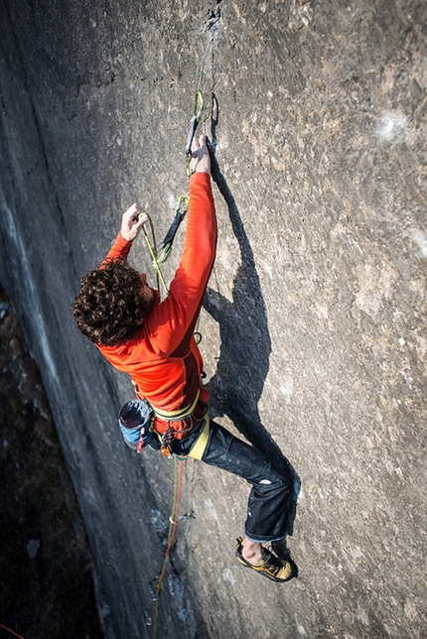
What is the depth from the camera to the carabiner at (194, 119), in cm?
191.2
